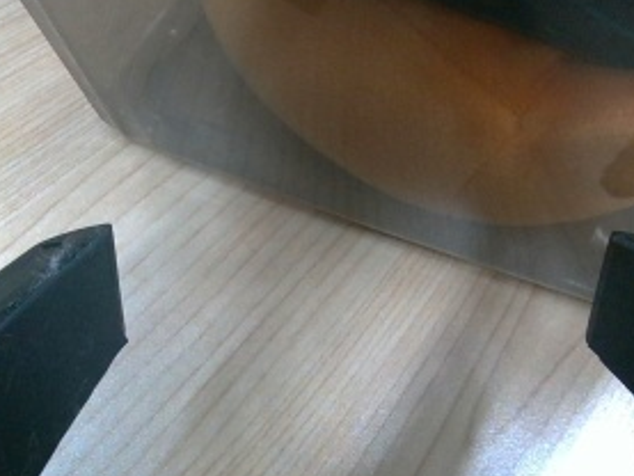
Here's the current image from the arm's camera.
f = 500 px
Which has the larger depth value, the surface at x=355, y=129 or the bin wall at x=305, y=172?
1: the bin wall at x=305, y=172
2: the surface at x=355, y=129
1
Which is the closer of the two, the surface at x=152, y=332 or the surface at x=26, y=410?
1: the surface at x=152, y=332
2: the surface at x=26, y=410
2
Which has more distance from the camera: the surface at x=339, y=200 or the surface at x=367, y=140?
1: the surface at x=339, y=200
2: the surface at x=367, y=140
1
